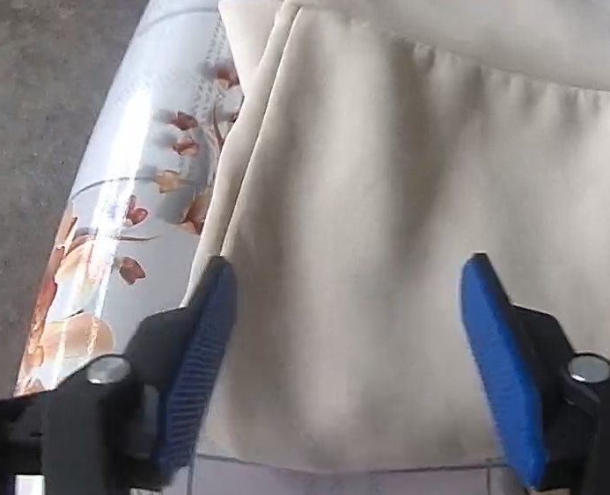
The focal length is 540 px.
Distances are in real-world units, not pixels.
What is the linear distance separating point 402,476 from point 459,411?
2.9cm

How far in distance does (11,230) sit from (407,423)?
0.687m

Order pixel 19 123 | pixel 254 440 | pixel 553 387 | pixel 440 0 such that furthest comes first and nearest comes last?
pixel 19 123, pixel 440 0, pixel 254 440, pixel 553 387

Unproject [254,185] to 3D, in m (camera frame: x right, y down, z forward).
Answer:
(-0.017, -0.021, 0.182)

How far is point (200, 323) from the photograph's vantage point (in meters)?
0.099

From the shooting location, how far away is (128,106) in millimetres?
222

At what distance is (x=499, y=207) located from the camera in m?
0.196

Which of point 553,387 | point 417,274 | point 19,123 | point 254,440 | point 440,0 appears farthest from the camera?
point 19,123

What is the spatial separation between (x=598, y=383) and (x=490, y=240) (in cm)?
12.3

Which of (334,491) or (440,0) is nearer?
(334,491)

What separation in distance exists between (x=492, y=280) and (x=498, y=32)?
0.171m

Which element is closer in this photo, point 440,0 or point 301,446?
point 301,446

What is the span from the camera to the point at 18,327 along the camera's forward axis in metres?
0.639

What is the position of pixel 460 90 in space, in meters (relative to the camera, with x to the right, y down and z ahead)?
(0.066, -0.066, 0.215)

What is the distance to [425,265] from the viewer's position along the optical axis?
7.32 inches

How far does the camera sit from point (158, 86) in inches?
8.80

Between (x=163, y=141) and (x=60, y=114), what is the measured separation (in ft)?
2.193

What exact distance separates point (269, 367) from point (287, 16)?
146 mm

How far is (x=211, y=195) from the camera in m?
0.202

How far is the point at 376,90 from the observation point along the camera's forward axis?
21.0cm

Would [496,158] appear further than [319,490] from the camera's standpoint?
Yes

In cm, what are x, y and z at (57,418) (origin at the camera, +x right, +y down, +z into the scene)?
(-3.6, 2.6, 7.0)

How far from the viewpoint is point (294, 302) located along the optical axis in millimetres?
171
